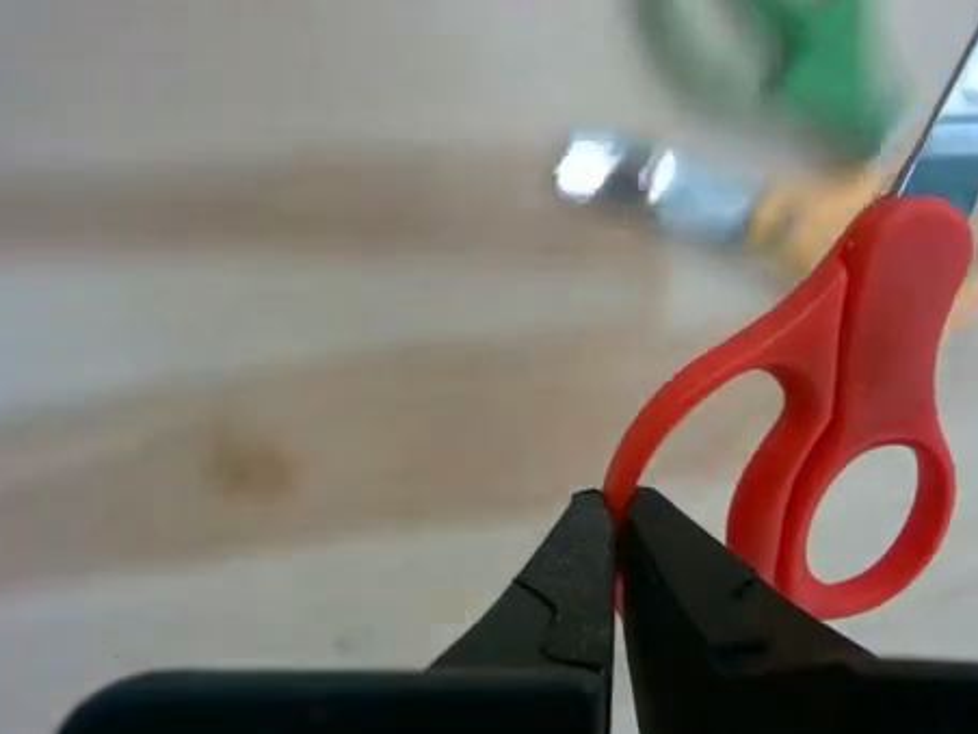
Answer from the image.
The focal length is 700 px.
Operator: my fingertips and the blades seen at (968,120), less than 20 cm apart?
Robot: yes
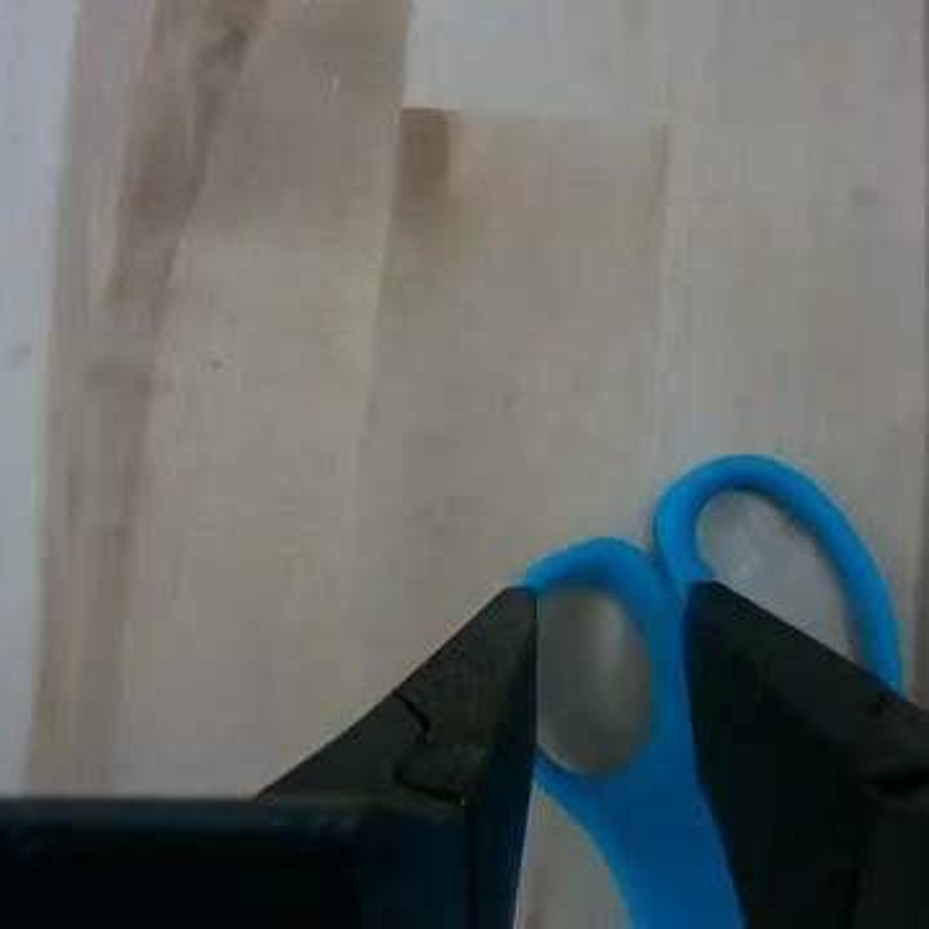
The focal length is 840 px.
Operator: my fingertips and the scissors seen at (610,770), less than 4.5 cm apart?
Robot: yes
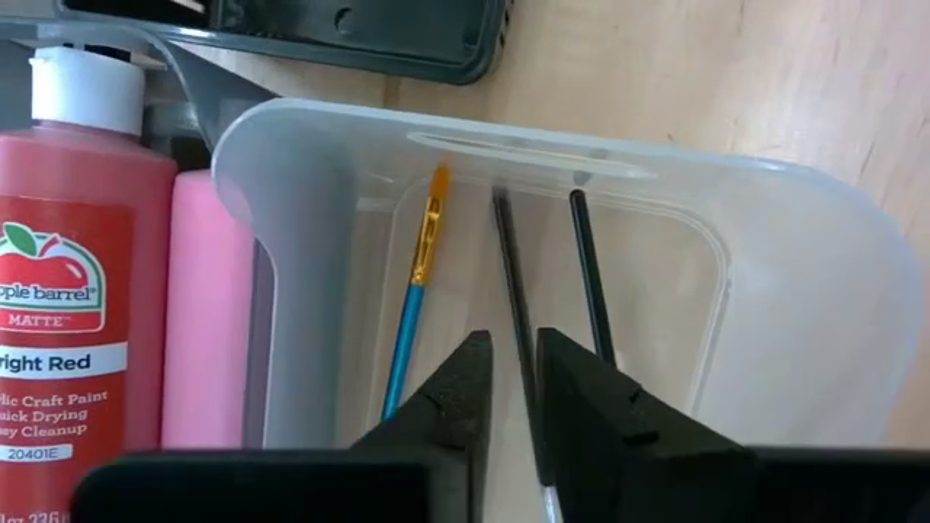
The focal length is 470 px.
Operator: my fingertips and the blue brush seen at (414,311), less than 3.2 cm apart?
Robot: no
